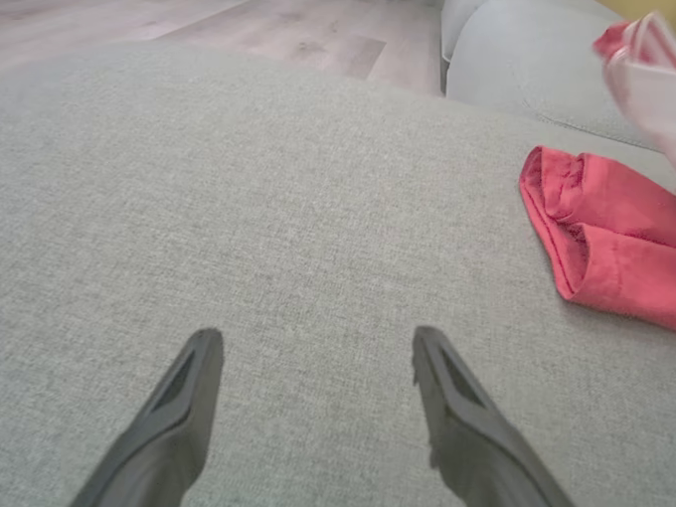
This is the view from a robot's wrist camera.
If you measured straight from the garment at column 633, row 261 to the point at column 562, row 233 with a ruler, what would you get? about 3.5 cm
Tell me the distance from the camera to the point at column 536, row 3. about 135.8 cm
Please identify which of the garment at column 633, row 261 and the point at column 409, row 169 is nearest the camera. the garment at column 633, row 261
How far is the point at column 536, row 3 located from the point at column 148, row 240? about 145.3 cm
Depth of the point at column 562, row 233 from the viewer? about 24.7 cm
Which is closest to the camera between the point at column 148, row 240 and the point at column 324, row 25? the point at column 148, row 240
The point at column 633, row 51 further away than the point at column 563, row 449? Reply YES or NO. YES
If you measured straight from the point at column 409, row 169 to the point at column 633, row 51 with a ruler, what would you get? about 12.4 cm
